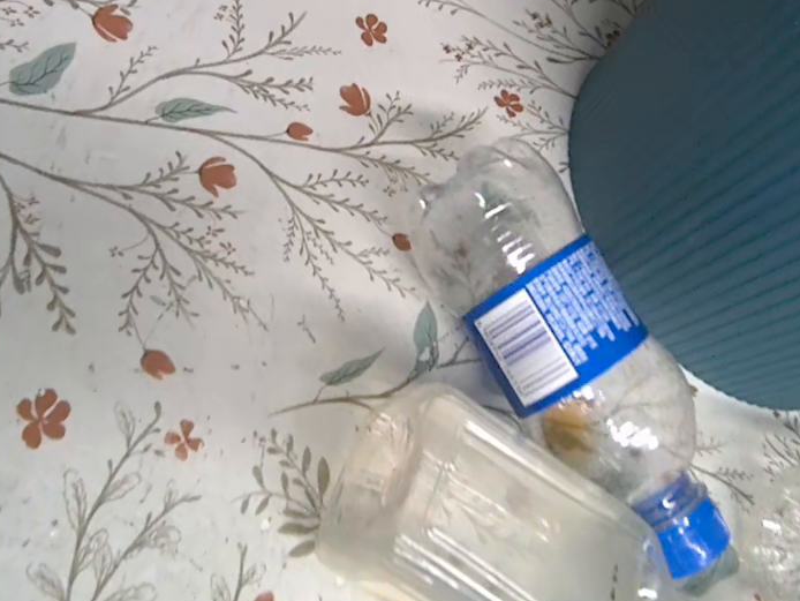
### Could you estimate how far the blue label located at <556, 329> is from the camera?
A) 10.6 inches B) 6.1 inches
A) 10.6 inches

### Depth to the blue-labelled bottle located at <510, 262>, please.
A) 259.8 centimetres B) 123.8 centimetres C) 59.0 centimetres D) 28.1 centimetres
D) 28.1 centimetres

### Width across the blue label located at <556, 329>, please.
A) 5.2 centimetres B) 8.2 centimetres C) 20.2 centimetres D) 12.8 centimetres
A) 5.2 centimetres

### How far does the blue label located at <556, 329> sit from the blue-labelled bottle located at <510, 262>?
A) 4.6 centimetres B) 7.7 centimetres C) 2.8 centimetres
C) 2.8 centimetres

